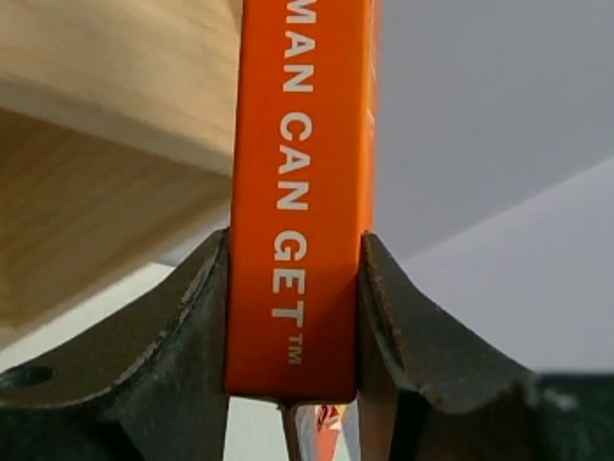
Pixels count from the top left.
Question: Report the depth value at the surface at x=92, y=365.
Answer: about 8.0 centimetres

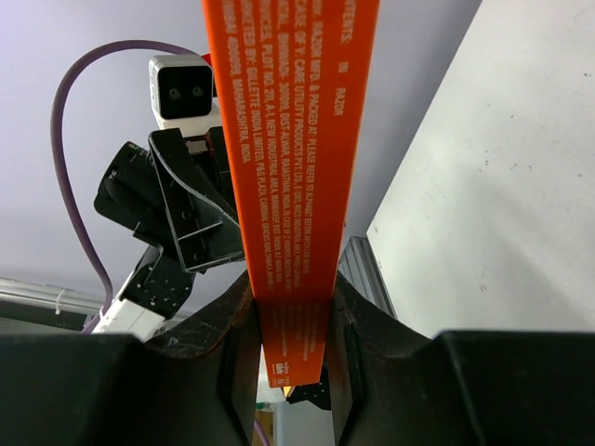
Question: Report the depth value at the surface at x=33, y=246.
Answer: about 70.0 centimetres

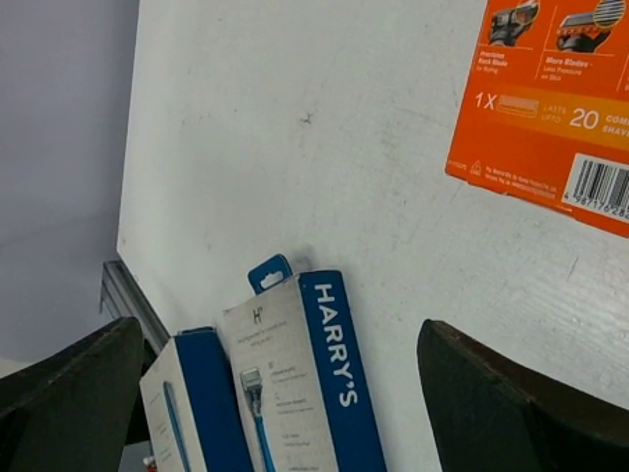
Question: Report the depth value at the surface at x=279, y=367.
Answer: about 34.5 centimetres

